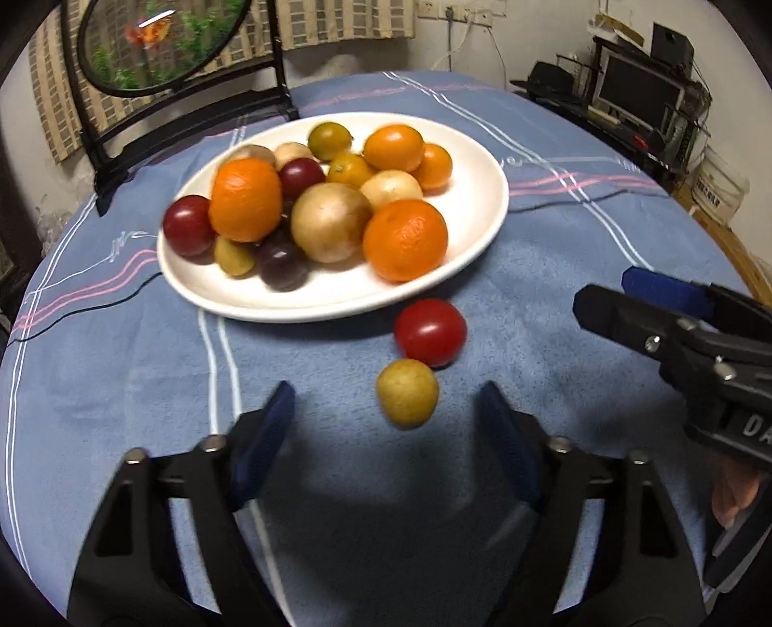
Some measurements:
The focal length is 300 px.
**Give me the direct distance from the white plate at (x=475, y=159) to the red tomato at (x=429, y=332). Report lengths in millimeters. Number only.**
162

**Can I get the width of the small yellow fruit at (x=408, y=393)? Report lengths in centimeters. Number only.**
2.4

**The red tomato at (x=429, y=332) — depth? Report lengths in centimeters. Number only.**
12.3

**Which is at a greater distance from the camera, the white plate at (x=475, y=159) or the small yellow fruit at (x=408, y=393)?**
white plate

